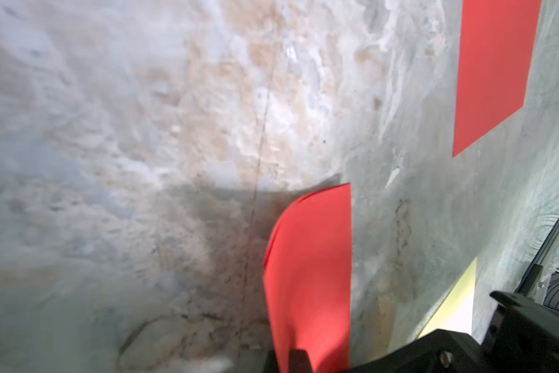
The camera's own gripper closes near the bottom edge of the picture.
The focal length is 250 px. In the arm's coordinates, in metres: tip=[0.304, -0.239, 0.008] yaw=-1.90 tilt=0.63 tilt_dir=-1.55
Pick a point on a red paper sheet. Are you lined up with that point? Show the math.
Red paper sheet: at (309, 251)
Spot straight below the gripper: (279, 354)
Error right in the picture ≈ 0.012 m
Error up in the picture ≈ 0.038 m
Picture right, in the arm's axes = (cos(yaw), sin(yaw)) = (cos(-1.90), sin(-1.90)) = (-0.323, -0.946)
Picture up, in the arm's axes = (-sin(yaw), cos(yaw)) = (0.946, -0.323)
Move = error right * picture right + error up * picture up = 0.012 * (-0.323, -0.946) + 0.038 * (0.946, -0.323) = (0.032, -0.024) m
Target = tip + move = (0.304, -0.239) + (0.032, -0.024) = (0.336, -0.263) m
Distance to move = sqrt(0.032^2 + (-0.024)^2) = 0.040 m
Lined up (within 0.02 m)? 0.040 >= 0.02, so no
